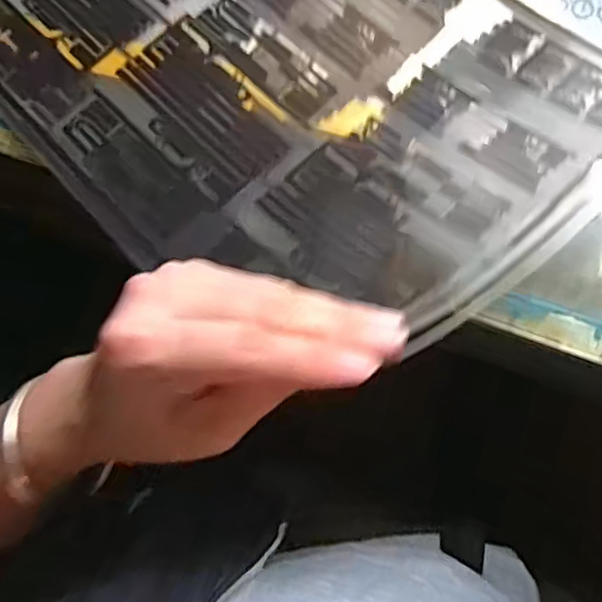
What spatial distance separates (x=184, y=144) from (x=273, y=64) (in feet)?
0.24

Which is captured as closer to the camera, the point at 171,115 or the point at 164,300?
the point at 164,300

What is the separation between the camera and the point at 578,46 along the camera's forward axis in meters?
0.34

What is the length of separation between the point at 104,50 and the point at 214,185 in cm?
13.0

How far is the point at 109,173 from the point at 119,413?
17.8 centimetres

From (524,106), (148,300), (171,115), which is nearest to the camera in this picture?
(148,300)

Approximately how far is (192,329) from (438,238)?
0.14m

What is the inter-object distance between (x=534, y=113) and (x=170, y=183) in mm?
214

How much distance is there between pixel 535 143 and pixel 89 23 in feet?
0.97

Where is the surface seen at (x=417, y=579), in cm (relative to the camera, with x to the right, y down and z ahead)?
(5.5, 12.3, 30.4)

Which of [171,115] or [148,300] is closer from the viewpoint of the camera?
[148,300]

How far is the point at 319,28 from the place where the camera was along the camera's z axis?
15.18 inches

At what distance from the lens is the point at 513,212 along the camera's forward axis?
0.984 ft

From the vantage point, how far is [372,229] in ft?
1.07

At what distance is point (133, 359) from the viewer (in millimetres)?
226

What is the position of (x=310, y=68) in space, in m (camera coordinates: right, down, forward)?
(0.006, -0.145, 0.379)

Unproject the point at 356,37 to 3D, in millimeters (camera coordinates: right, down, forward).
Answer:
(34, -167, 378)

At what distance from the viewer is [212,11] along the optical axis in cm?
40.0

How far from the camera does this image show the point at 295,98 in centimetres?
37.6

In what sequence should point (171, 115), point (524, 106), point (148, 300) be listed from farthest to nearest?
1. point (171, 115)
2. point (524, 106)
3. point (148, 300)

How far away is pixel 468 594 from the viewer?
0.31 m

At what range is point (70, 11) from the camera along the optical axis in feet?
1.38
